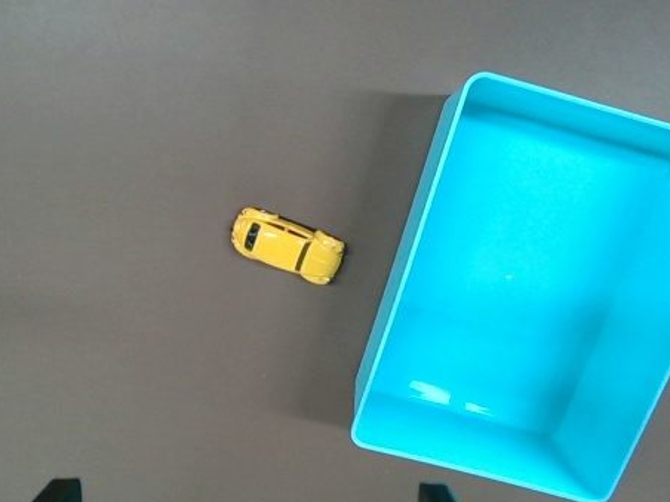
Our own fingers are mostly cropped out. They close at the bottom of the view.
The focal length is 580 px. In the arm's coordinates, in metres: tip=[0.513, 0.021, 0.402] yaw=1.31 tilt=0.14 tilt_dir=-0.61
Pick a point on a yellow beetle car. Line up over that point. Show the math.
Yellow beetle car: at (267, 239)
Going straight down, the gripper lands at: (296, 251)
Error right in the image ≈ -0.027 m
Error up in the image ≈ 0.011 m
Image right, in the arm's axes = (cos(yaw), sin(yaw)) = (cos(1.31), sin(1.31)) = (0.258, 0.966)
Image up, in the arm's axes = (-sin(yaw), cos(yaw)) = (-0.966, 0.258)
Move = error right × image right + error up × image up = -0.027 × (0.258, 0.966) + 0.011 × (-0.966, 0.258) = (-0.018, -0.023) m
Target = tip + move = (0.513, 0.021) + (-0.018, -0.023) = (0.495, -0.002) m
Length of the move = √((-0.018)² + (-0.023)²) = 0.029 m
Lined up already (within 0.02 m)? 0.029 ≥ 0.02, so no
